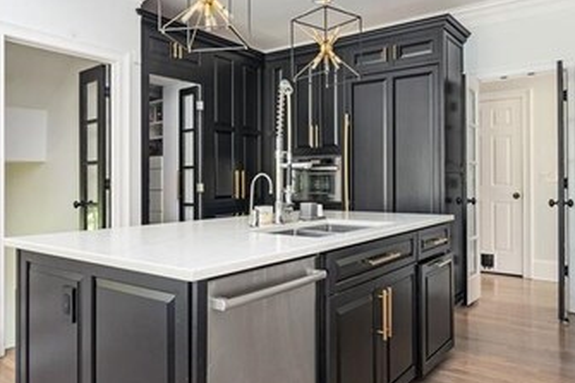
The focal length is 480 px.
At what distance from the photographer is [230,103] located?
506cm

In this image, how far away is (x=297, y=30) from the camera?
16.2ft

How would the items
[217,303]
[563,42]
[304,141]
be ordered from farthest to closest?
[304,141] → [563,42] → [217,303]

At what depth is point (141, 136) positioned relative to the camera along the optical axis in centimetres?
399

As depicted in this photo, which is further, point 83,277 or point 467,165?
point 467,165

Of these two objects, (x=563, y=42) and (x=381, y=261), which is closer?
(x=381, y=261)

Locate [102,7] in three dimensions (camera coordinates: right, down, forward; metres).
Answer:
(-1.45, -1.44, 3.67)

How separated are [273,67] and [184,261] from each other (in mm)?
4255

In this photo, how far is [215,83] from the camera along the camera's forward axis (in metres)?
4.88

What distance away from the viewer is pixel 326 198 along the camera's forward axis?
4.88 metres

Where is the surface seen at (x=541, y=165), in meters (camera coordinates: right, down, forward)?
(2.89, -0.30, 5.44)

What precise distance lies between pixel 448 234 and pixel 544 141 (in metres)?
3.07

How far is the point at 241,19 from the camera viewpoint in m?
4.88

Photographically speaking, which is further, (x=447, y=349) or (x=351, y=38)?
(x=351, y=38)

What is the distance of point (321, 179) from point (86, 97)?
234 cm

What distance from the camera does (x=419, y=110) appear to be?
4.24m

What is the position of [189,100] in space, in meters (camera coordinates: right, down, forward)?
(-0.98, -0.92, 4.76)

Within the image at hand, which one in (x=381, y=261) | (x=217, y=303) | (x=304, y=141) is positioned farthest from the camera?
(x=304, y=141)

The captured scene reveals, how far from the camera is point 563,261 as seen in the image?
12.4ft

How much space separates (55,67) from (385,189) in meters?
3.29

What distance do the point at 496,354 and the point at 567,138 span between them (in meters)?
2.07

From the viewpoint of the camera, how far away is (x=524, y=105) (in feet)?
18.2

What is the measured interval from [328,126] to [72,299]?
3503mm
